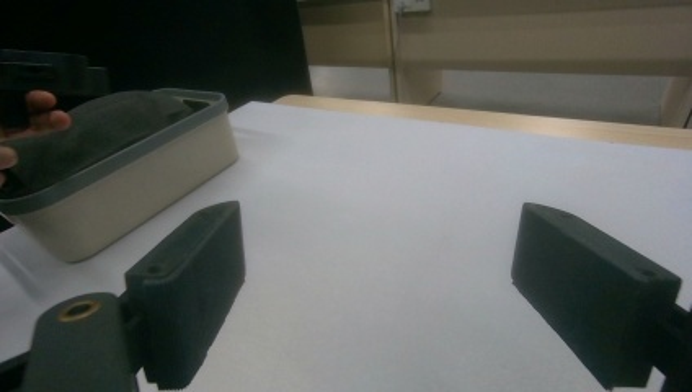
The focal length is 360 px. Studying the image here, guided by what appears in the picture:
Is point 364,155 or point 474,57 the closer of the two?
point 364,155

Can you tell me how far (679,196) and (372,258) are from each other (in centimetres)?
28.2

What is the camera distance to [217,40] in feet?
3.634

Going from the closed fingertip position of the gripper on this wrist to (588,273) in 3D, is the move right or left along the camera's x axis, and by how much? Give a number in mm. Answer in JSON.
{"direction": "right", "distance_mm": 42}

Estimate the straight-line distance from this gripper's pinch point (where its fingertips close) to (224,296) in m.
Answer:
0.050

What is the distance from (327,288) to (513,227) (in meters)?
0.173

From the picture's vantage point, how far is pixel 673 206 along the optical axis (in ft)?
1.008

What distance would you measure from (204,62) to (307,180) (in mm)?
862

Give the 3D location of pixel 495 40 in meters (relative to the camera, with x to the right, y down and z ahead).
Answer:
(0.671, -0.700, 1.568)

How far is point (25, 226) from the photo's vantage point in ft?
1.104

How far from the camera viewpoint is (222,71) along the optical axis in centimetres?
115.2

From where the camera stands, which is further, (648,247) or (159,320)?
(648,247)

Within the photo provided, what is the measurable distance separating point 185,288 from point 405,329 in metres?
0.211

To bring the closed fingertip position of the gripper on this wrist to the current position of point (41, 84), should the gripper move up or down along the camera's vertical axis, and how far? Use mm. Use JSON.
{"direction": "up", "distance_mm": 85}

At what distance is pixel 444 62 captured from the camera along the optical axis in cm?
172.7

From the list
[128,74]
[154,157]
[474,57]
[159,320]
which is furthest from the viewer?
[474,57]

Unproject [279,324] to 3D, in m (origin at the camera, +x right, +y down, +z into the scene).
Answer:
(-0.049, 0.096, 0.268)

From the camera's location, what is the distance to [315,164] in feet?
1.509

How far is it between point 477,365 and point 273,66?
1311 millimetres

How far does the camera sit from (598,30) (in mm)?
1386

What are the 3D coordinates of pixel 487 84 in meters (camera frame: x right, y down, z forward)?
(0.978, -0.777, 2.422)

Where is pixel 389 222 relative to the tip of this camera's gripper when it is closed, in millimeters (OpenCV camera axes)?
(34, 17, 233)

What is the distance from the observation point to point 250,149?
522 mm

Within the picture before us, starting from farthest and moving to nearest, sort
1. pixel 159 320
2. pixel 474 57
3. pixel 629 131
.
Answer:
pixel 474 57, pixel 629 131, pixel 159 320

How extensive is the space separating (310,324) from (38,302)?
26.5cm

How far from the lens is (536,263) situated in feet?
0.293
